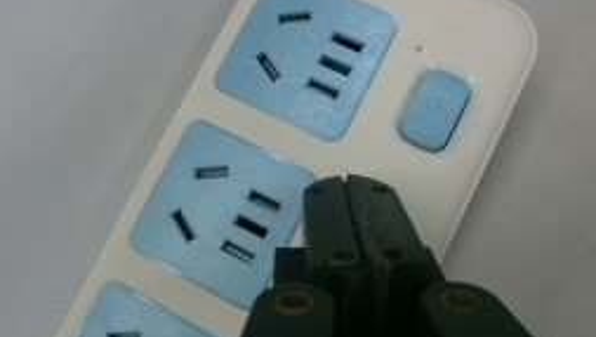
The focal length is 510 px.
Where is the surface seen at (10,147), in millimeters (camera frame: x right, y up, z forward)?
(-90, 7, 160)

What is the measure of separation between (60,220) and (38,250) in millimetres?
11

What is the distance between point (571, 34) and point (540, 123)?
0.093ft

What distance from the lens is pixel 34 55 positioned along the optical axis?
0.166 metres

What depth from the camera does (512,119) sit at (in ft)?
0.469

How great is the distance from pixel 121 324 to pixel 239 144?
49mm

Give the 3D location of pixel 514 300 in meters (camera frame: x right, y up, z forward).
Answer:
(0.057, -0.035, 0.133)

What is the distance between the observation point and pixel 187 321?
0.373ft

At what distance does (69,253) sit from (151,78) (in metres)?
0.058

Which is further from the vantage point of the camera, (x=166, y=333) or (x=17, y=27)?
(x=17, y=27)

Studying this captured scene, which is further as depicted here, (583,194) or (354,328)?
(583,194)

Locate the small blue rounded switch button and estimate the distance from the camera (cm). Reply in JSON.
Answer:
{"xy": [434, 111], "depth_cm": 11.6}

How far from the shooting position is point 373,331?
7.6cm

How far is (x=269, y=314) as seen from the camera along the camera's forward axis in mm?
67

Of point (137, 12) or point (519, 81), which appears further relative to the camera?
point (137, 12)

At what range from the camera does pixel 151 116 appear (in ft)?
0.513

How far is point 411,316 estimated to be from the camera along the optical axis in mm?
75

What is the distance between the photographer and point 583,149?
0.454 ft
